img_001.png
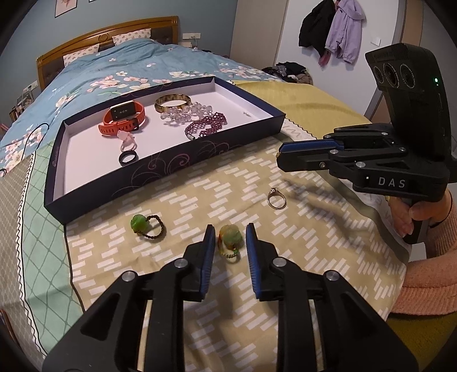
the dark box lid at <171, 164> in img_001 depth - 6 inches
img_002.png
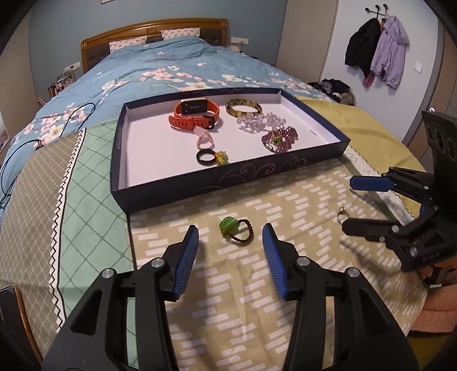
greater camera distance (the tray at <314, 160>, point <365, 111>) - point <365, 111>
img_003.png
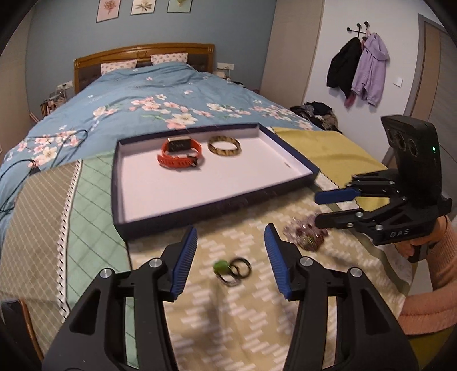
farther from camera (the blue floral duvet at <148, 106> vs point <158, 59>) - point <158, 59>
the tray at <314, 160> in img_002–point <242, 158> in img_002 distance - 4 inches
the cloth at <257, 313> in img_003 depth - 5 inches
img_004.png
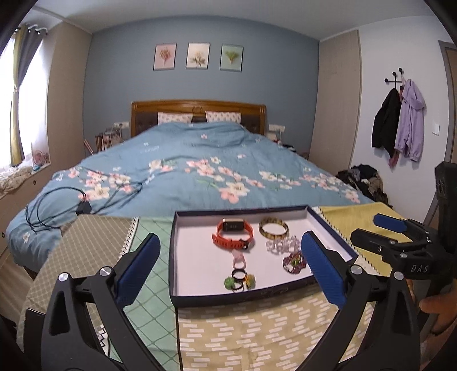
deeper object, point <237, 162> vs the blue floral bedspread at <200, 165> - point <237, 162>
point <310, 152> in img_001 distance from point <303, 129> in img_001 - 6 inches
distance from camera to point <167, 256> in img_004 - 10 inches
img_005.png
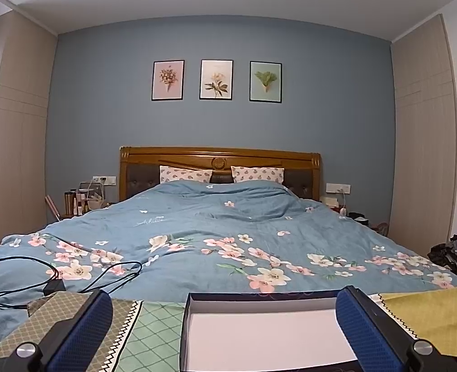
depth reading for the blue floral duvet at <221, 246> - 35 inches
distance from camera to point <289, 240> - 47 inches
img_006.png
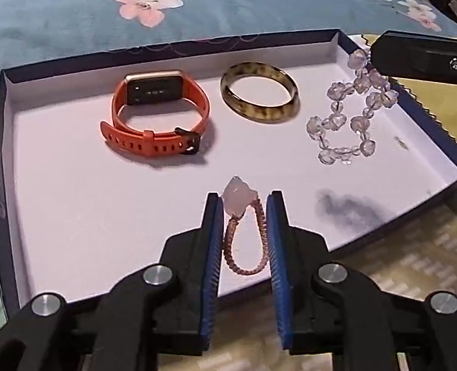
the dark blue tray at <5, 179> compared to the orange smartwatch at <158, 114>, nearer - the dark blue tray
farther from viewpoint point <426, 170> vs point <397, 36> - point <426, 170>
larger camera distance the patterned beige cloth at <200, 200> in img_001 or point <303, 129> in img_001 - point <303, 129> in img_001
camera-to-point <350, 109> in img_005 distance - 98 inches
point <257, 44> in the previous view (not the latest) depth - 96 inches
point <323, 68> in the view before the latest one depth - 97 inches
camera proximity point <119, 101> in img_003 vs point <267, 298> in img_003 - point <267, 298> in img_003
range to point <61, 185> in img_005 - 100 inches
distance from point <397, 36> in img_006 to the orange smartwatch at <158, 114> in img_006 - 7 inches
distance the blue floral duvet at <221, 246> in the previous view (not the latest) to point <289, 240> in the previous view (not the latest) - 16 inches
